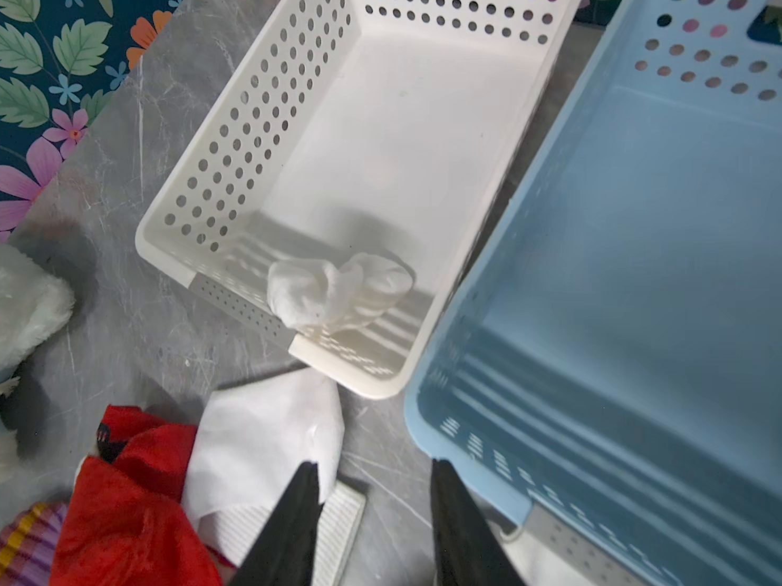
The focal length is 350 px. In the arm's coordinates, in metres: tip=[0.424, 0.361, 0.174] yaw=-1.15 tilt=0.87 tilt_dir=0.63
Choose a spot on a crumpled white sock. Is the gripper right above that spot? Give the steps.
Crumpled white sock: at (338, 293)
Where the gripper would land: (420, 451)
Gap right in the picture ≈ -0.034 m
Gap up in the picture ≈ 0.078 m
Picture right, in the arm's axes = (cos(yaw), sin(yaw)) = (cos(-1.15), sin(-1.15)) = (0.408, -0.913)
Picture up, in the arm's axes = (-sin(yaw), cos(yaw)) = (0.913, 0.408)
Move = gap right · picture right + gap up · picture up = -0.034 · (0.408, -0.913) + 0.078 · (0.913, 0.408) = (0.057, 0.063) m
Target = tip + move = (0.424, 0.361) + (0.057, 0.063) = (0.481, 0.424) m
Distance to move = √(0.057² + 0.063²) = 0.085 m
Lined up (within 0.02 m)? 0.085 ≥ 0.02, so no
